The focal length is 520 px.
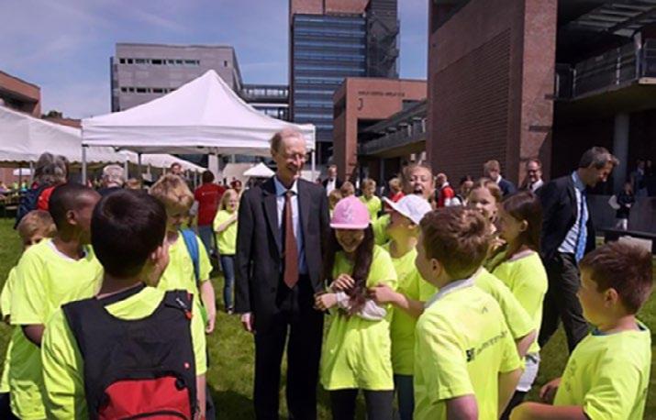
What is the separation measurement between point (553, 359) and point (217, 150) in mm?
7167

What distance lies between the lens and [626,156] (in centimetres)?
1883

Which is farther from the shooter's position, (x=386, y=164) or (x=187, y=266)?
(x=386, y=164)

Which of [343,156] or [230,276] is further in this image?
[343,156]

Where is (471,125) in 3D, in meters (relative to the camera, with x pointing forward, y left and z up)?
(23.19, -6.36, 3.77)

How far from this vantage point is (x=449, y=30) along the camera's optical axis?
82.8ft

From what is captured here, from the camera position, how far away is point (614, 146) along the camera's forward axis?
1931 centimetres

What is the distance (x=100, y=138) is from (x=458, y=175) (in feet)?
64.6

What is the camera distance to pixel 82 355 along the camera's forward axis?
58.3 inches

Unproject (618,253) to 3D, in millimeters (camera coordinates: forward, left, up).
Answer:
(1881, -1049, -157)

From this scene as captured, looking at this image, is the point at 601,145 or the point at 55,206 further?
the point at 601,145

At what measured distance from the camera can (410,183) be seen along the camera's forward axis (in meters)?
4.99

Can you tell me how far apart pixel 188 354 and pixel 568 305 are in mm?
3712

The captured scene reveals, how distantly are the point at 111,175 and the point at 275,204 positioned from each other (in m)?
3.32

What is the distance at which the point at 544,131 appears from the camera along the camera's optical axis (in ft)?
60.5

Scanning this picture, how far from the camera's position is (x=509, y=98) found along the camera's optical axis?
19328mm

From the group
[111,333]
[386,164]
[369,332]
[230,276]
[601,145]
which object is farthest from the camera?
[386,164]

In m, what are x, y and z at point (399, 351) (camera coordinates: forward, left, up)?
(2.96, -0.41, -0.80)

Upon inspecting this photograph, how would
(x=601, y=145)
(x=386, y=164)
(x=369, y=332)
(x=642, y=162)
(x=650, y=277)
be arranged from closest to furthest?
(x=650, y=277), (x=369, y=332), (x=642, y=162), (x=601, y=145), (x=386, y=164)

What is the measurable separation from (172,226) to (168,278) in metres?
0.31

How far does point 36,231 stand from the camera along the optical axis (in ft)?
9.53

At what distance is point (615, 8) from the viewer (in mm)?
20109

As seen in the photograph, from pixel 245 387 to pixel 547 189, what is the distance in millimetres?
3312
